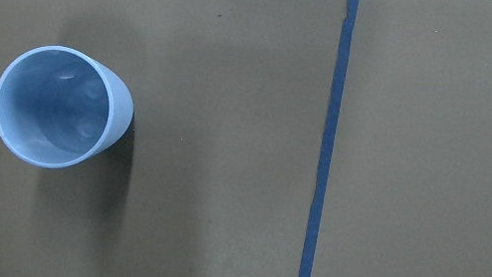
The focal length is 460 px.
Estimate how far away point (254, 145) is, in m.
0.391
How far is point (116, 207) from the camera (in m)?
0.395
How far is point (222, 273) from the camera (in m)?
0.389
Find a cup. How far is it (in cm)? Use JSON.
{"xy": [55, 110], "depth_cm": 37.0}
